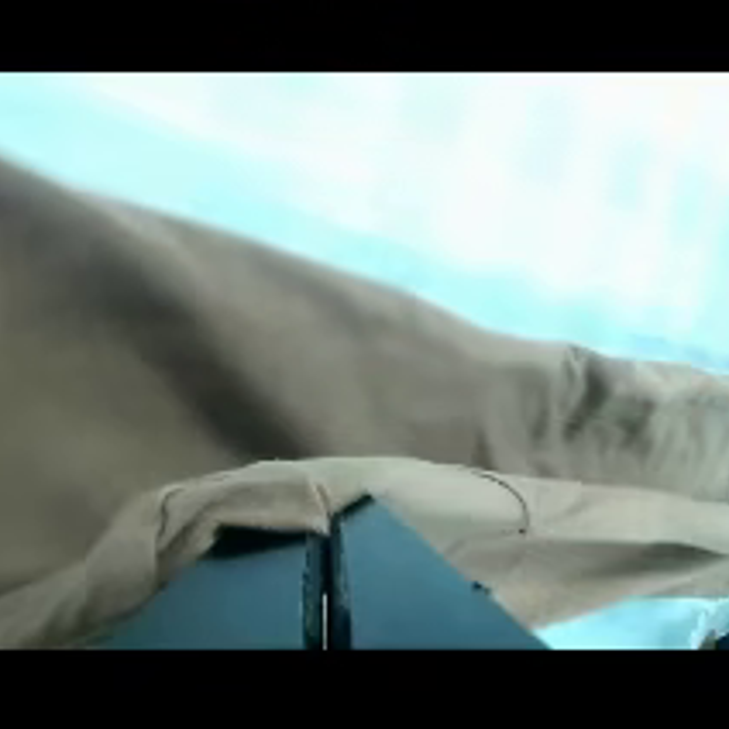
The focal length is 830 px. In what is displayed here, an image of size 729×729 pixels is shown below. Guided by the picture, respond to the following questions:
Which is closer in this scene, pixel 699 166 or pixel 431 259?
pixel 431 259

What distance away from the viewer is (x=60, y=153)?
0.212 meters

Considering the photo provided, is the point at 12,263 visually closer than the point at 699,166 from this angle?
Yes

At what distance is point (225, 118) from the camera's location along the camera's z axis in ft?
0.807

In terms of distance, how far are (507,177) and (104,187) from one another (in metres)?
0.183

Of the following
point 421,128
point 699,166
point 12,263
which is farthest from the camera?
point 699,166

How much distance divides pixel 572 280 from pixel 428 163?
0.411 ft

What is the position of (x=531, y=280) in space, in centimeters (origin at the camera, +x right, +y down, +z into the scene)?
(7.6, -3.8, 38.1)

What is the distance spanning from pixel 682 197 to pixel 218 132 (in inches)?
12.19

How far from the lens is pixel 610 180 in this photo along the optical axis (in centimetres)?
40.7

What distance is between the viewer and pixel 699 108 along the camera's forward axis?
450 millimetres

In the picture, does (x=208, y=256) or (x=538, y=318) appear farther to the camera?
(x=538, y=318)

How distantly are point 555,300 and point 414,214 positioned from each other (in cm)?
11.5

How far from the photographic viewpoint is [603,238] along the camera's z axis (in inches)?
16.40

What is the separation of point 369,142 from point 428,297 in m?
0.069

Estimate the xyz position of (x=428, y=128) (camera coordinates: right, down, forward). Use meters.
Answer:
(0.023, -0.087, 0.308)

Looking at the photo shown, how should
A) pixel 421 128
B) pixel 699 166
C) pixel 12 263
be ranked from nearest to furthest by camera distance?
pixel 12 263 < pixel 421 128 < pixel 699 166

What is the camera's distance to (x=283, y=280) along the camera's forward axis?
266 millimetres

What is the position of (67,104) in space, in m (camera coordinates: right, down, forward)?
(-0.077, -0.067, 0.212)

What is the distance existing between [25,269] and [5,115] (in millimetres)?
38

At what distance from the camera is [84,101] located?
0.215 m

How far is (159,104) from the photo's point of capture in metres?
0.230

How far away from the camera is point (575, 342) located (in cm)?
42.1
